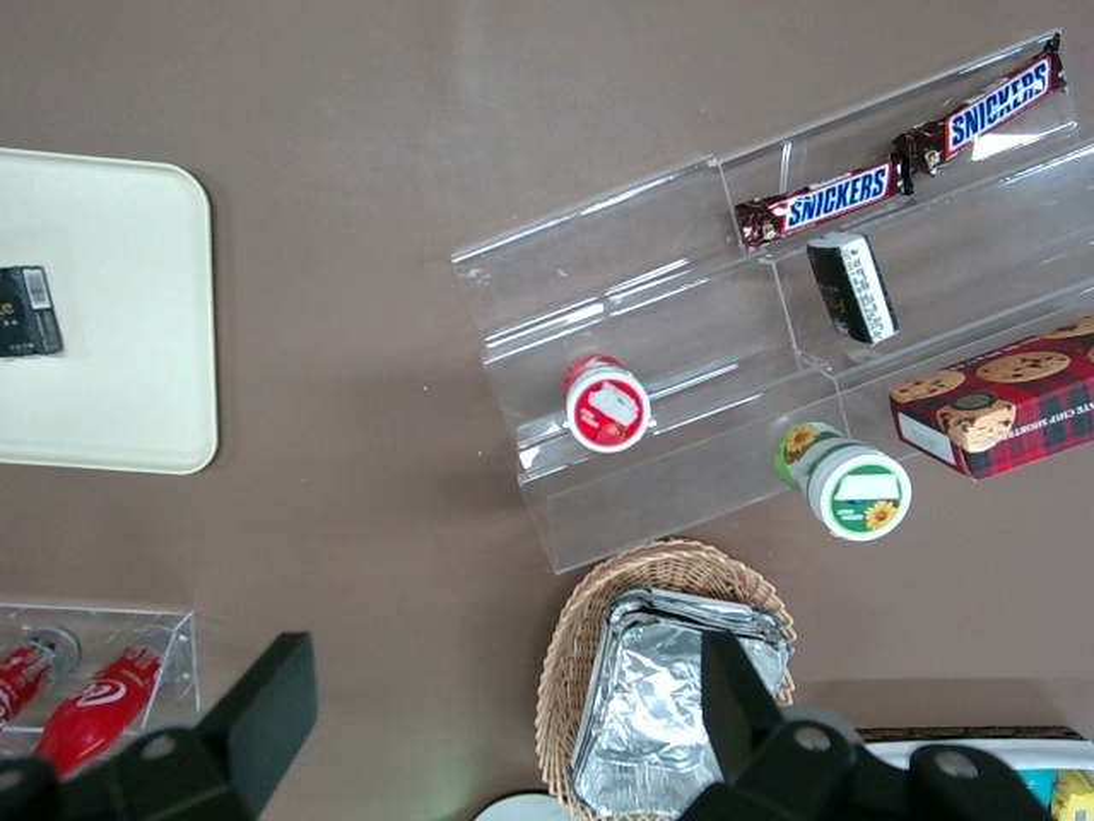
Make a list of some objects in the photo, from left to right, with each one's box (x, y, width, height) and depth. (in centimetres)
1. clear plastic tray: [453, 36, 641, 535]; 57.4 cm
2. wicker basket: [537, 539, 258, 280]; 60.7 cm
3. white red-labeled container: [562, 354, 89, 99]; 40.8 cm
4. silver foil package: [571, 588, 220, 230]; 56.1 cm
5. chocolate bar: [735, 152, 174, 99]; 49.8 cm
6. white green-labeled container: [776, 422, 135, 118]; 36.4 cm
7. small black box: [807, 233, 92, 111]; 43.2 cm

